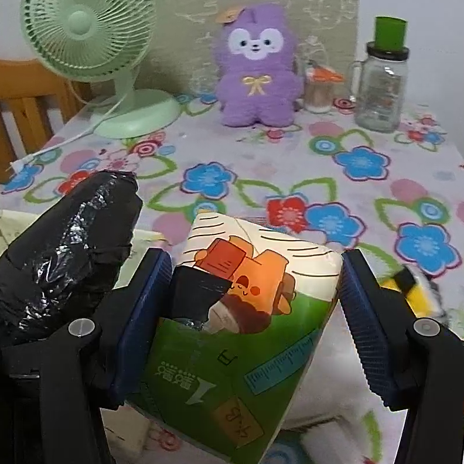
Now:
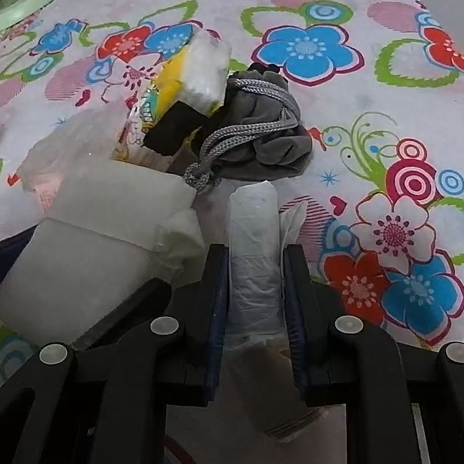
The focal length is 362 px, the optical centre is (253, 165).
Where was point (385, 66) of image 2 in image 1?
out of view
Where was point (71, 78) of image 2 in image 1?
hidden
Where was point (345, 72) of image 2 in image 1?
[452, 268]
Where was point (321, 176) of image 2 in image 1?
hidden
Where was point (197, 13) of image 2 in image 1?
[339, 195]
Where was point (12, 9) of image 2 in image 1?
[129, 118]
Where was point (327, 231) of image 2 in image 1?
hidden
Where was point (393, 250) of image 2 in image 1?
out of view
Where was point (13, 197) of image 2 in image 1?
hidden
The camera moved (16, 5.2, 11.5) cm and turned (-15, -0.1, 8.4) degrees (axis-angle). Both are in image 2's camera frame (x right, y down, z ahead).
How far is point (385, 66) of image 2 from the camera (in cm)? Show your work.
In image 1: out of view, so can't triangulate
Depth by eye ~ 23.5 cm
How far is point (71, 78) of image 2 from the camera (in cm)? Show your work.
In image 1: hidden, so can't triangulate
Depth by eye ~ 28.3 cm
